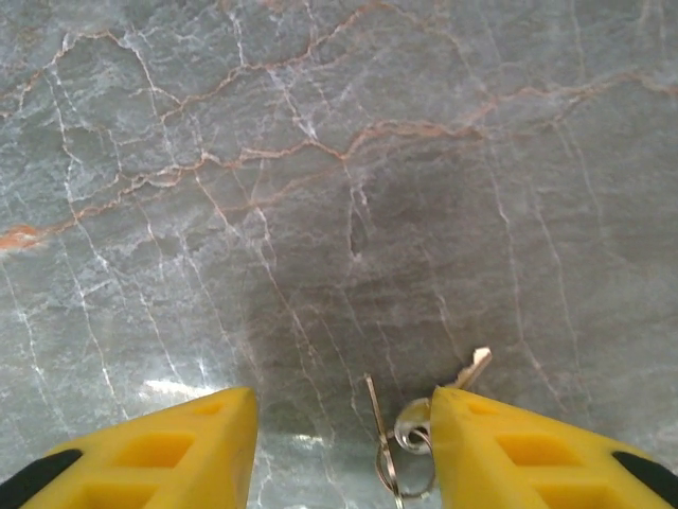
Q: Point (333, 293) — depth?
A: Around 9.9 centimeters
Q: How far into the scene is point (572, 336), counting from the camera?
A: Around 9.3 centimeters
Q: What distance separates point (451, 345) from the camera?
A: Around 9.7 centimeters
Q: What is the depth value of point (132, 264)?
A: Around 10.4 centimeters
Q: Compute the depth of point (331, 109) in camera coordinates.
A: Around 9.4 centimeters
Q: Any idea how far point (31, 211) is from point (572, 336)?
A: Around 13.6 centimeters
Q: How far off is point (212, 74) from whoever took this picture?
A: Around 9.6 centimeters
